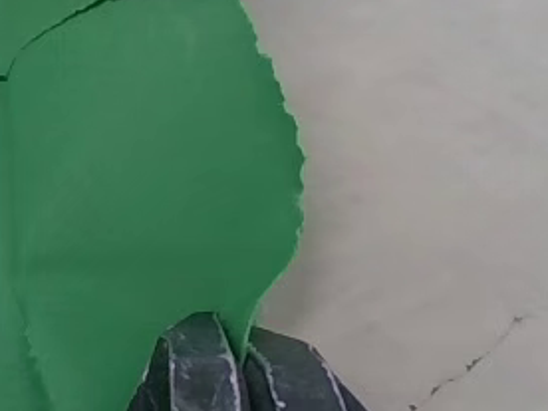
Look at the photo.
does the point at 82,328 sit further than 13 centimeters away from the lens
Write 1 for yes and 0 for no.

0

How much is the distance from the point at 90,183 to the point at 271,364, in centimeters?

5

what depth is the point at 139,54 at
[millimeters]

123

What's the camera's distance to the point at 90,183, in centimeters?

11

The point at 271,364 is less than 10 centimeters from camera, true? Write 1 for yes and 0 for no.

1

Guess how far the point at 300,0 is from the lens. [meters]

0.13

